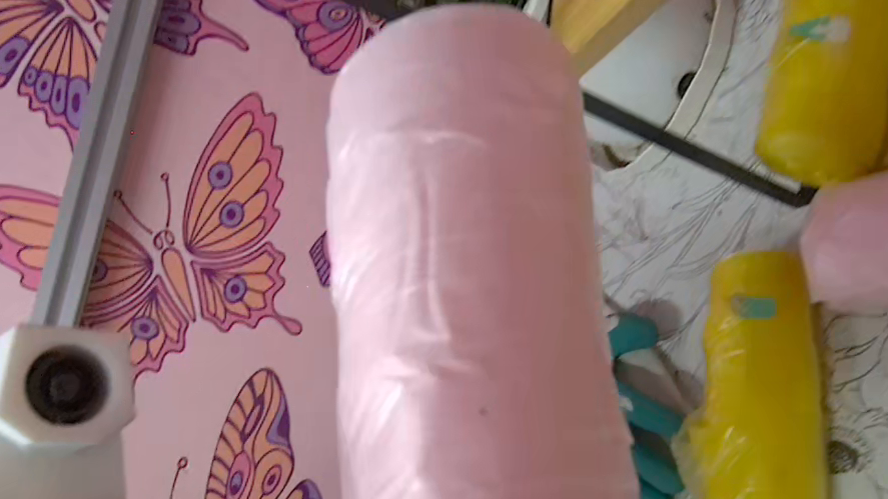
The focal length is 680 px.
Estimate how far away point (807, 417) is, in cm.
31.2
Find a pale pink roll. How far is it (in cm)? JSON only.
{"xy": [482, 429], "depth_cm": 8.0}
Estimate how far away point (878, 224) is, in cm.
27.5
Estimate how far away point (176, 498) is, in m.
0.585
